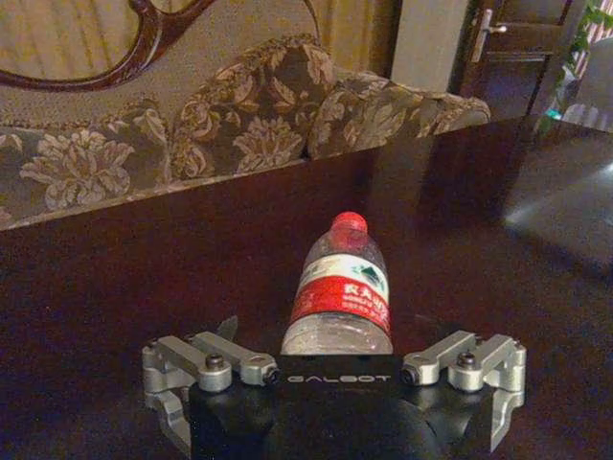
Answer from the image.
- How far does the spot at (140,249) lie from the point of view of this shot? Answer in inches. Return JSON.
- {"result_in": 13.4}
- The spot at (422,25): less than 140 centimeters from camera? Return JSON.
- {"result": false}
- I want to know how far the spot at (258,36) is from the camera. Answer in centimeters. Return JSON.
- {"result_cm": 150.3}
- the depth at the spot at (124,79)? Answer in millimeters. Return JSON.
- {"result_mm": 1372}
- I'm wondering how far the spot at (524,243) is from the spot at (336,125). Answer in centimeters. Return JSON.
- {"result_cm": 105.7}
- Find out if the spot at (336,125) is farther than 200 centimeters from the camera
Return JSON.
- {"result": false}
